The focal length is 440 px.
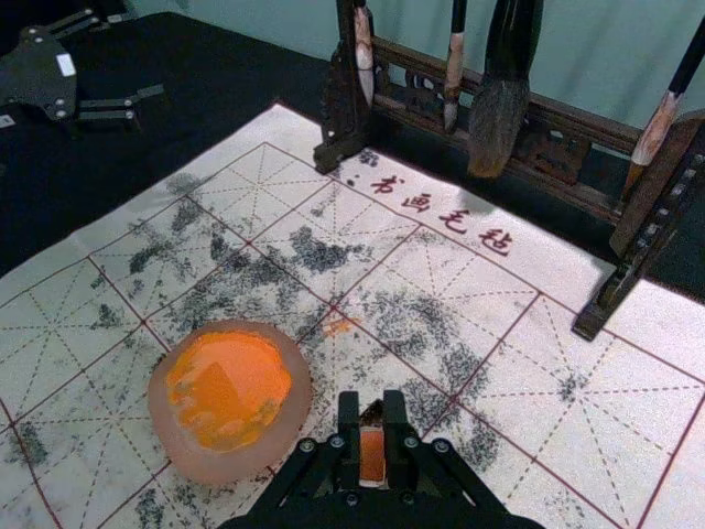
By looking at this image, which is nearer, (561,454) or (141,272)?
(561,454)

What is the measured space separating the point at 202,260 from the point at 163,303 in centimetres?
4.5

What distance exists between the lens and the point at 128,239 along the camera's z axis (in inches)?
14.57

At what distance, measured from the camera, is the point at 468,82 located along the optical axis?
0.273 meters

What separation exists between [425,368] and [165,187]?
298mm

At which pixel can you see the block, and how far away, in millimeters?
(373, 454), 145 millimeters

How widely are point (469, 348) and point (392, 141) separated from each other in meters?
0.223

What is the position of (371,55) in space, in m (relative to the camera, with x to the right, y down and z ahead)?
(0.016, -0.155, 0.320)

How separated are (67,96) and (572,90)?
0.381 meters

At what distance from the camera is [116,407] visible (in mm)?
274

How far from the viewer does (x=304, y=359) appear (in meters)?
0.266

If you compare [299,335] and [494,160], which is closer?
[494,160]

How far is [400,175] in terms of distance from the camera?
37.9 cm

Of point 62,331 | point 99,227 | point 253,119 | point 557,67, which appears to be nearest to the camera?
point 62,331

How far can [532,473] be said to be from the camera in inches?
8.69

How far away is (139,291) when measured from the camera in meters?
0.331

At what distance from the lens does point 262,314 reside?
12.03 inches

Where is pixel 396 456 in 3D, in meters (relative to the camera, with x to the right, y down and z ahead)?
(0.014, 0.060, 0.135)
